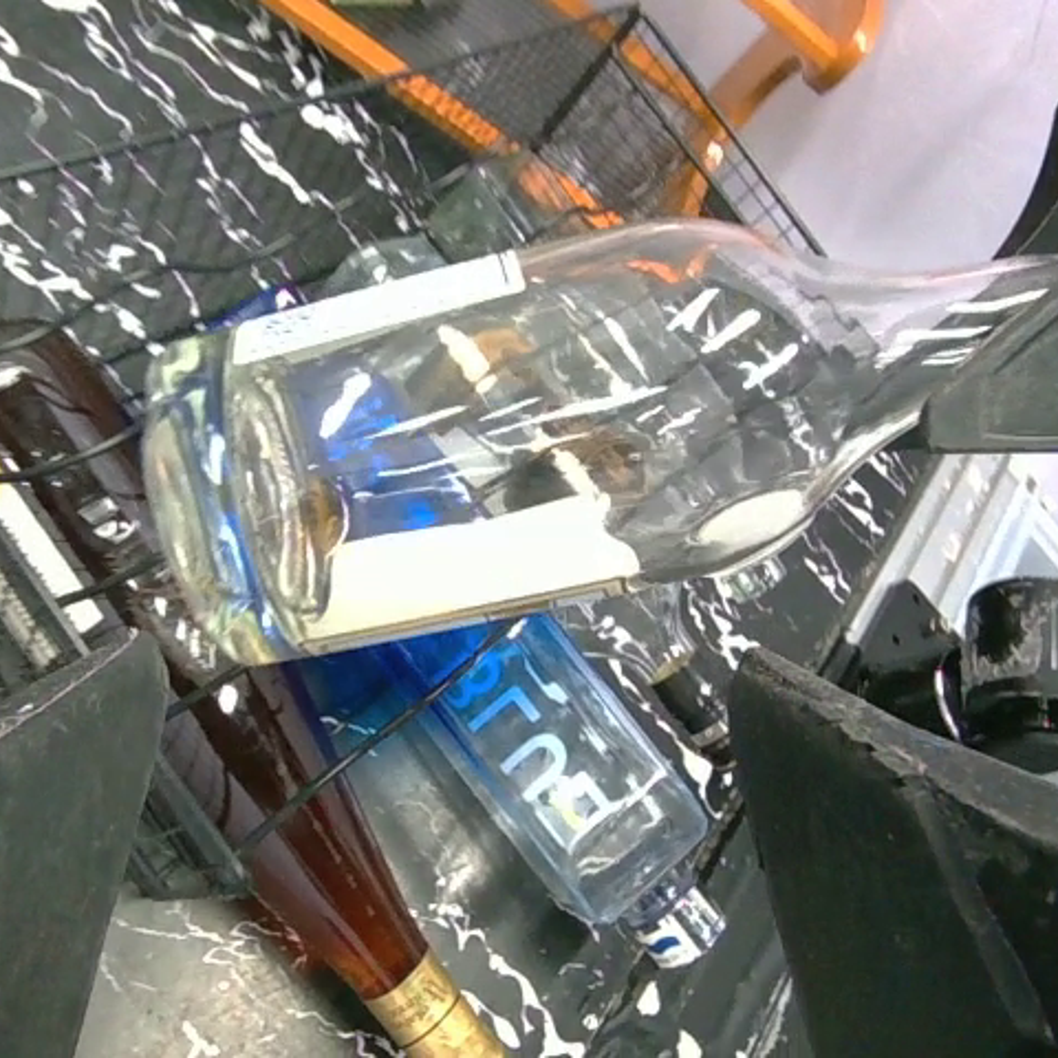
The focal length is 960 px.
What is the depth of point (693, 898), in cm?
36.9
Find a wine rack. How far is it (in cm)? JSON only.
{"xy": [122, 241], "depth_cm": 43.8}
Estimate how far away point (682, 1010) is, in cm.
43.6
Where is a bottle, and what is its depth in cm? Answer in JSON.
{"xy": [653, 375], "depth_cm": 20.8}
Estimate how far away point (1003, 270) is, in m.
0.237
